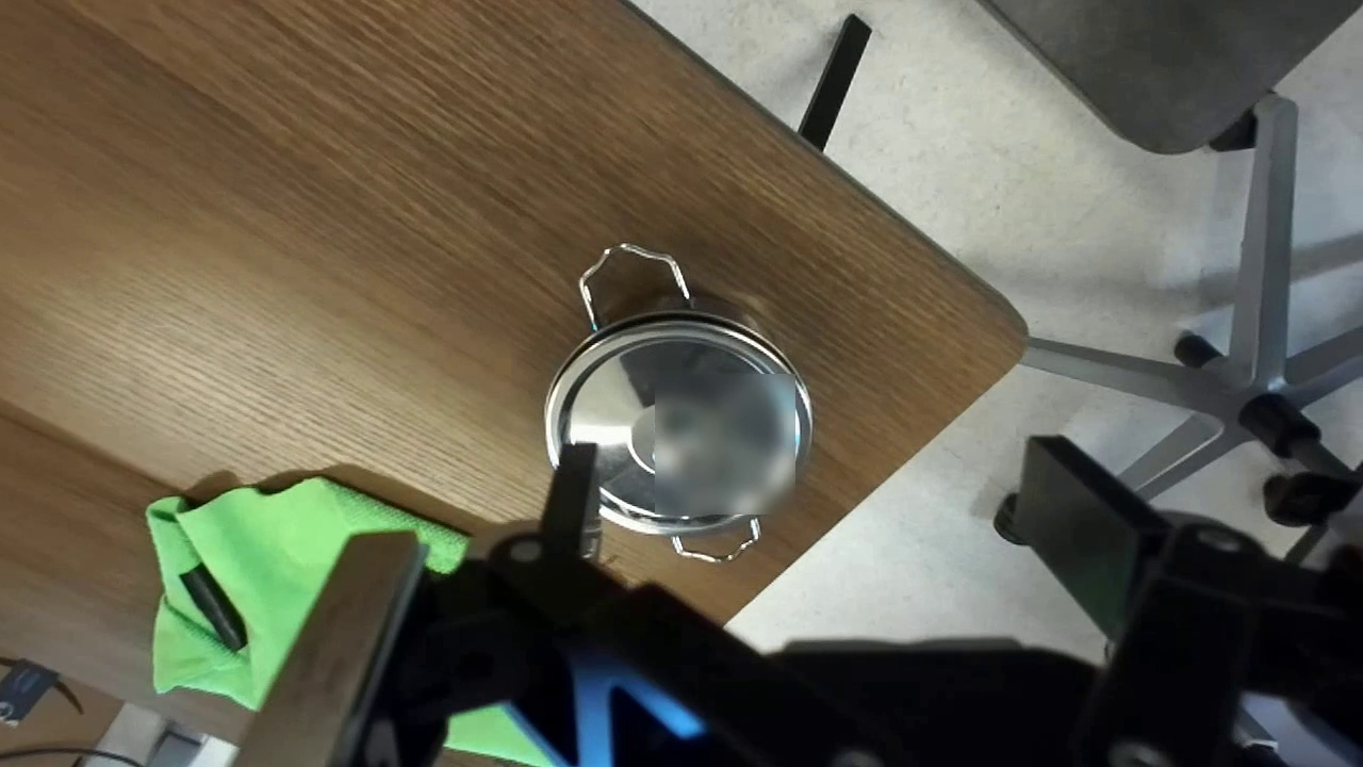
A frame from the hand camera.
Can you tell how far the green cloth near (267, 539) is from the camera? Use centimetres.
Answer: 36 cm
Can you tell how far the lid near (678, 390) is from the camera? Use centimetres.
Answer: 28 cm
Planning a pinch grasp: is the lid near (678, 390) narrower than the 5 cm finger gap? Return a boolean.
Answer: False
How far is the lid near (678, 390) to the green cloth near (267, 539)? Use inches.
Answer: 9 in
